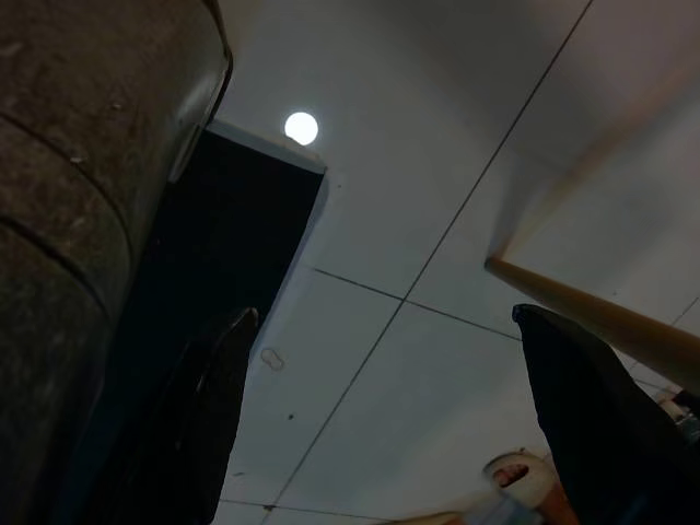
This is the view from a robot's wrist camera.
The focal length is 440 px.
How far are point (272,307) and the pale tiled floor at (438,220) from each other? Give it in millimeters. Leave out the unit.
252
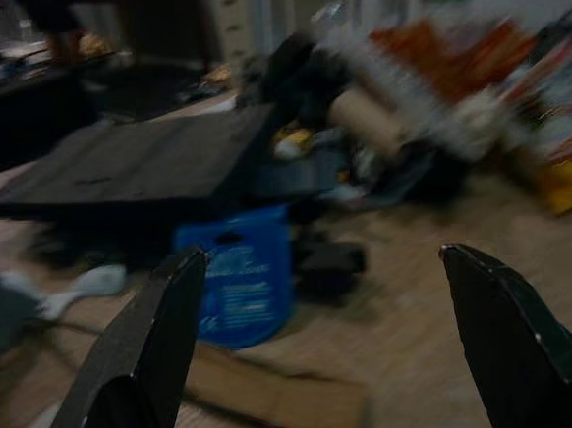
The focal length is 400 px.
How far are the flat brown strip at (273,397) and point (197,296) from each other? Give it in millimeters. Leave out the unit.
129
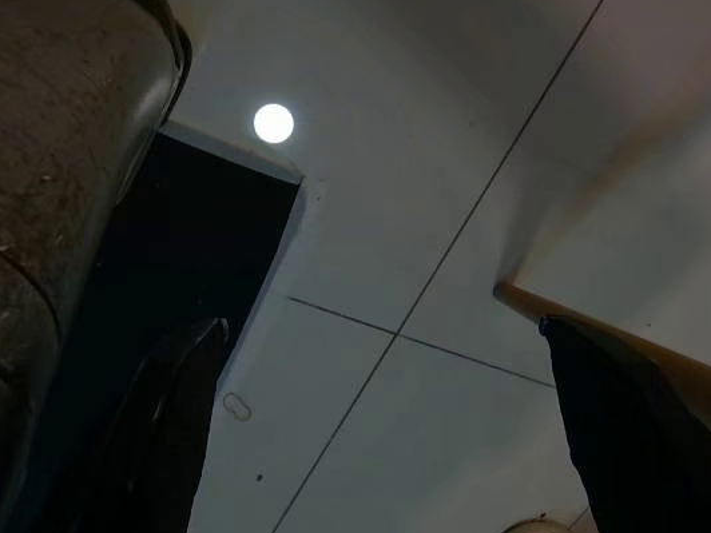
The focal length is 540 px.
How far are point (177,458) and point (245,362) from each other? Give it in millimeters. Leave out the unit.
552
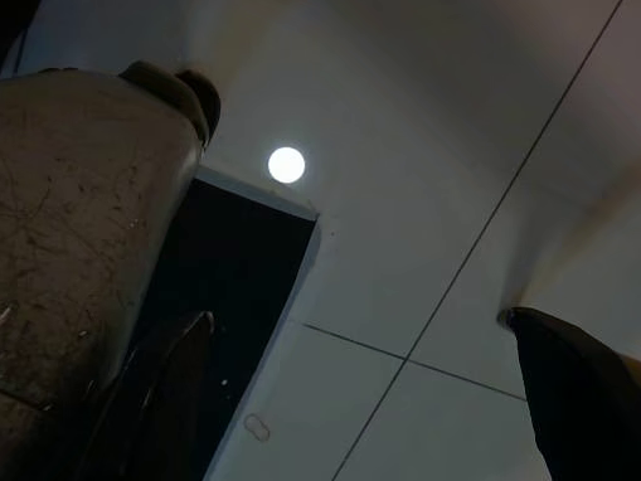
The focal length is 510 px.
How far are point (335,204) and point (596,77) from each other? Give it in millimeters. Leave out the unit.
317
